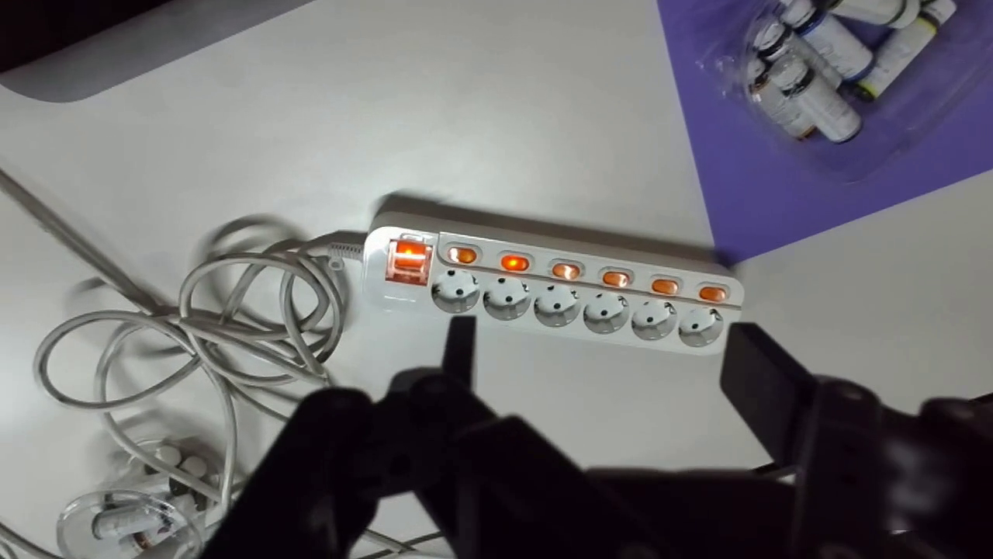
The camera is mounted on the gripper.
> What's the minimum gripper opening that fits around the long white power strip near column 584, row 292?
80 millimetres.
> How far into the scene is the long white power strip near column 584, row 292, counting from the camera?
462 millimetres.
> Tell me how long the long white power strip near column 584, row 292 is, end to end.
314 millimetres.
